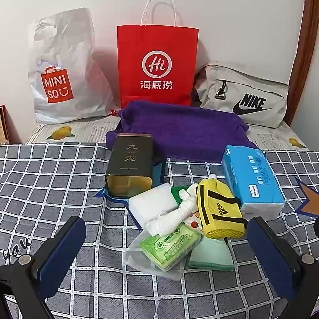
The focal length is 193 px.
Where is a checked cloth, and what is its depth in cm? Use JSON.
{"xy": [45, 184], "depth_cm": 34.6}
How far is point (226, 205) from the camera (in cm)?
29.2
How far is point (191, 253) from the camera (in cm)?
26.5
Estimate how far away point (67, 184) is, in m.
0.352
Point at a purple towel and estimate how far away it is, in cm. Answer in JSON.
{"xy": [185, 130], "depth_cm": 52.5}
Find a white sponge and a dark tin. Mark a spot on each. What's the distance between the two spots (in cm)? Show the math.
White sponge: at (152, 203), depth: about 30.0 cm
Dark tin: at (130, 165), depth: about 32.2 cm
Difference in the image plane: about 7.1 cm
Depth difference = 32.2 - 30.0 = 2.2 cm
Straight-line distance = sqrt(difference in the image plane^2 + depth difference^2) = sqrt(7.1^2 + 2.2^2) = 7.4 cm
